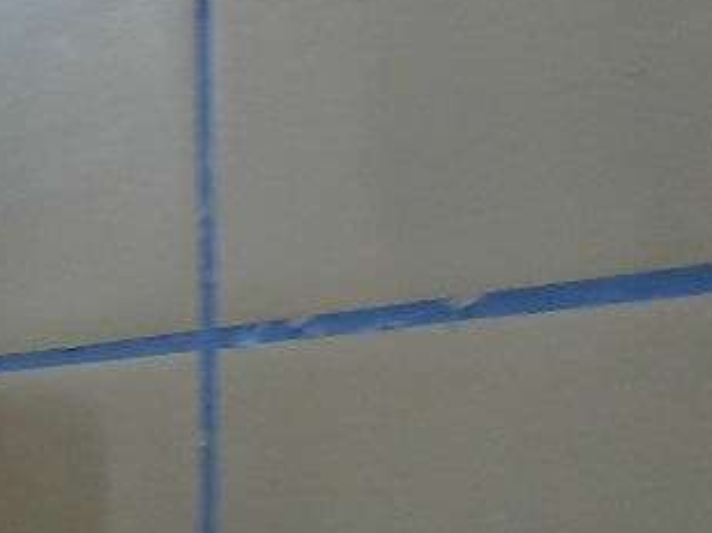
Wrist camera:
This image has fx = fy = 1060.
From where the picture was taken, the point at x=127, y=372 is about 479 millimeters away.
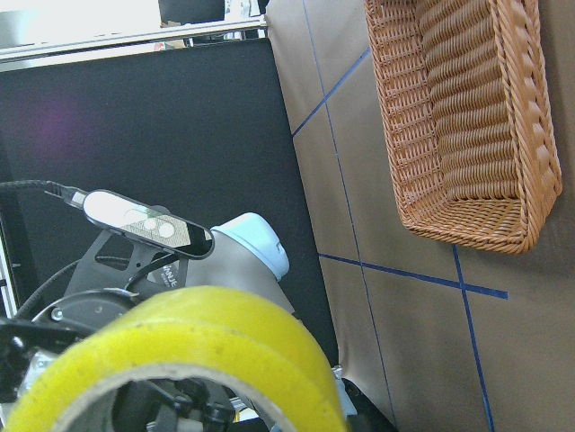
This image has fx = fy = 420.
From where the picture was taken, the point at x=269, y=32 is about 1359 millimeters away.
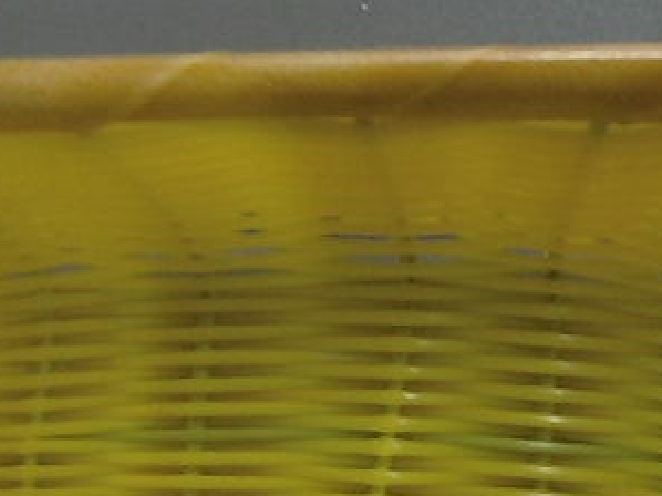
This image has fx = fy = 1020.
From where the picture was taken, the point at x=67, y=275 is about 228 millimeters away.
